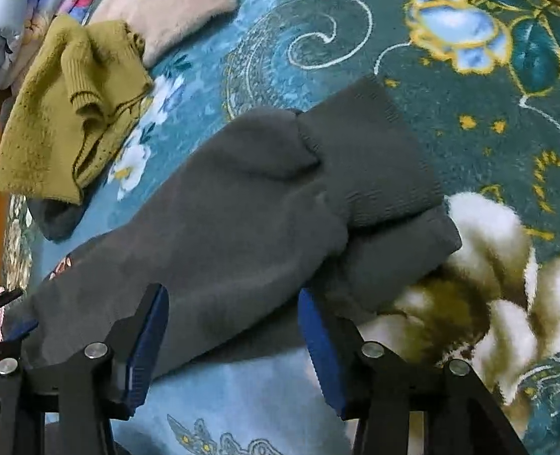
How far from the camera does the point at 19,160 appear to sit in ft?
1.04

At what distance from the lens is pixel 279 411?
181 millimetres

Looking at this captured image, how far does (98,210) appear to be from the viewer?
0.37 m

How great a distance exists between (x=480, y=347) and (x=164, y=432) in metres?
0.27

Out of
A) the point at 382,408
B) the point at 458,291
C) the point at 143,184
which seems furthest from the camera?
the point at 143,184

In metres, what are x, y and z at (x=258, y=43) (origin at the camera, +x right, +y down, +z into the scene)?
(-0.014, -0.170, 0.249)

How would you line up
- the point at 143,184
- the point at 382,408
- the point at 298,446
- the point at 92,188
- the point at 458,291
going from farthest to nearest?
the point at 92,188 → the point at 143,184 → the point at 298,446 → the point at 458,291 → the point at 382,408

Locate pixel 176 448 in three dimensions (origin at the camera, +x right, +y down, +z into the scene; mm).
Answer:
(-87, 210, 223)

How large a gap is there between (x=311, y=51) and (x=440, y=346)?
0.22m

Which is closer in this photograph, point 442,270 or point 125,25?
point 442,270

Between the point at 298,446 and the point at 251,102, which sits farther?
the point at 251,102

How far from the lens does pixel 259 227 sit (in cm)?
18.6

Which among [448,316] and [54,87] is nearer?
[448,316]

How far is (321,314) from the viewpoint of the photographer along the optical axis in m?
0.10

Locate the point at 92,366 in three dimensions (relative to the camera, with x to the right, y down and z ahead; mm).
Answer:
(-48, 39, 65)

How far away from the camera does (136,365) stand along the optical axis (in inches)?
2.91

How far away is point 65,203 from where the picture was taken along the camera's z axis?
39.9 cm

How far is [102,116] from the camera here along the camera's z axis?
33.9 cm

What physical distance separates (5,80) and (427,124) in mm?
1207

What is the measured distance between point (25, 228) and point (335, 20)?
0.83 meters

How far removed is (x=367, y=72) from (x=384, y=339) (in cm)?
16.9

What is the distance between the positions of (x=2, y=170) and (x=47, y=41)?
21.9cm

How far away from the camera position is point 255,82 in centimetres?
24.3
